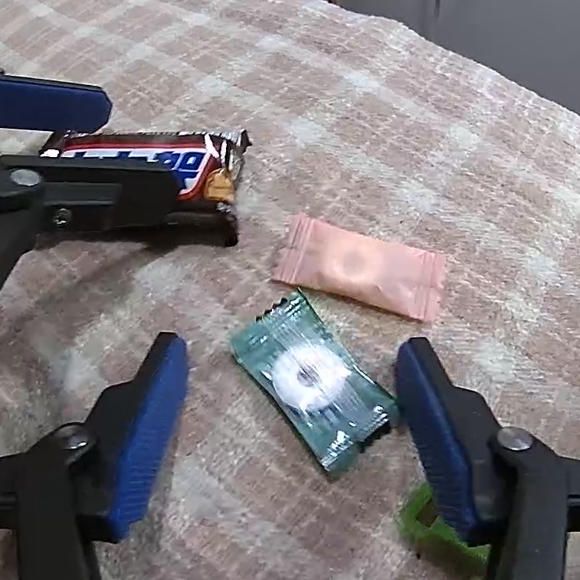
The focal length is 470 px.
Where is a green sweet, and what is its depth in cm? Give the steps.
Position in the image: (315, 394)
Opposite edges: (280, 410), (349, 355)
Size in pixels = √((349 - 280)² + (410 - 355)²) = 88 px
True size ≈ 2.2 cm
Depth = focal length · true size / size in pixels = 470 · 2.2 / 88 = 11.8 cm
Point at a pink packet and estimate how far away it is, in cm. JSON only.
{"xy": [361, 274], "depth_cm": 13.1}
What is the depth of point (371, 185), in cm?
15.5
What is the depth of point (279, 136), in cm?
16.8
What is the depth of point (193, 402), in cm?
11.4
